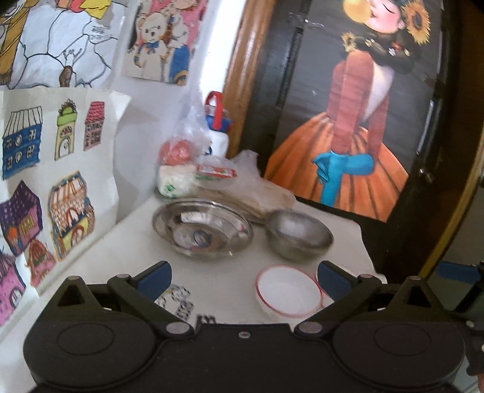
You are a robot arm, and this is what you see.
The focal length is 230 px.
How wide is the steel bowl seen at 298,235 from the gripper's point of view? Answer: 11.9 cm.
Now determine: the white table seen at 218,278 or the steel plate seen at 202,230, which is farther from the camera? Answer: The steel plate.
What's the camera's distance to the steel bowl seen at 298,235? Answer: 41.0 cm.
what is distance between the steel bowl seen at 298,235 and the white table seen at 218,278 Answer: 17.7 cm.
